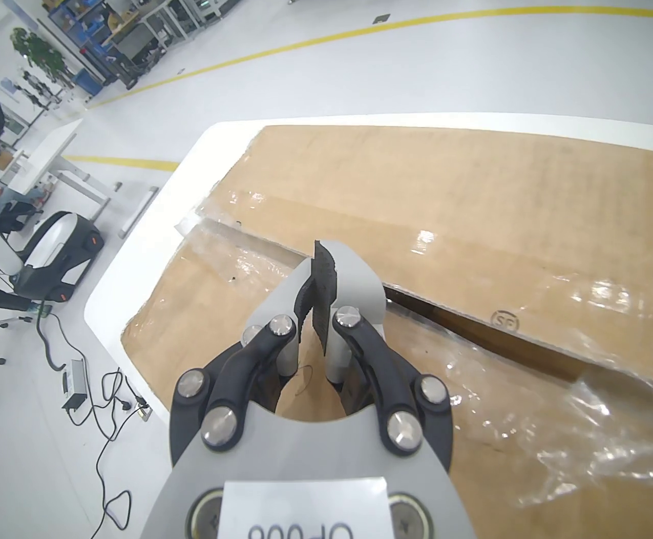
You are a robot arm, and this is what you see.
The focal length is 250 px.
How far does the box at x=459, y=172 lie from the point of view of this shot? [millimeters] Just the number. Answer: 137
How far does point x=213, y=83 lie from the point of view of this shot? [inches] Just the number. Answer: 86.9
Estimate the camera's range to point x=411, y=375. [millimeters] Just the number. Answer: 76
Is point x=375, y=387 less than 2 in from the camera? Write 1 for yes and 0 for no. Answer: 0
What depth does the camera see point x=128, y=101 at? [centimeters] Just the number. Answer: 311.6
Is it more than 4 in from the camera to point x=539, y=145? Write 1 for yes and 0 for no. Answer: 1
